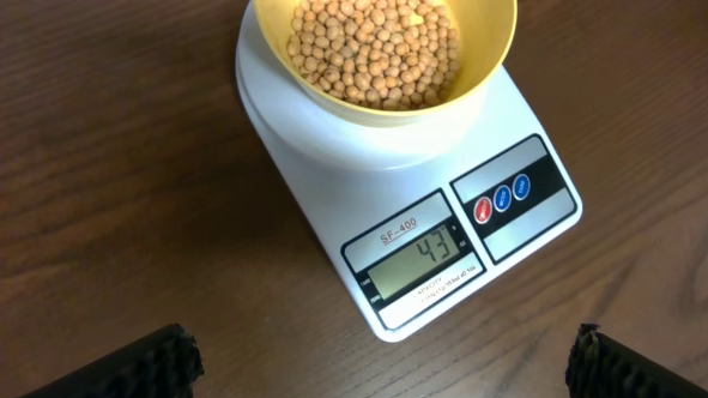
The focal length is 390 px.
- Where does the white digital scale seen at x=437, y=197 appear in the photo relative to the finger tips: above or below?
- above
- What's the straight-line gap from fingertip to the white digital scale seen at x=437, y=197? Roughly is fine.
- 14 cm
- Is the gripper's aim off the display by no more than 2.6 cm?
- no
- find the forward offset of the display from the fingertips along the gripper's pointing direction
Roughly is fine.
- 12 cm
